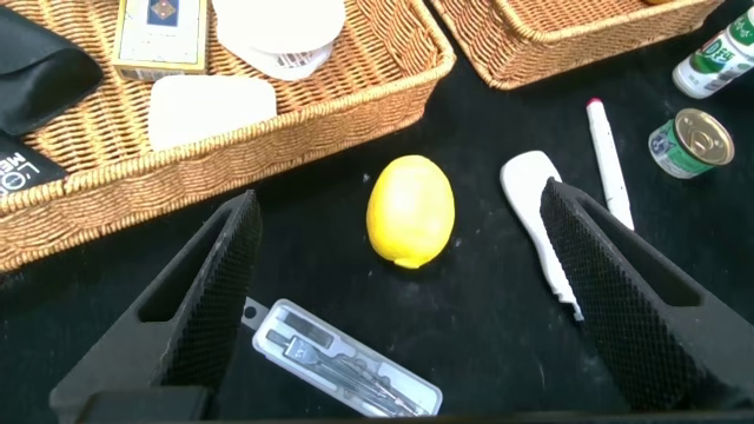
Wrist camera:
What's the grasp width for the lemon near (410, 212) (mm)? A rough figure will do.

Around 60 millimetres.

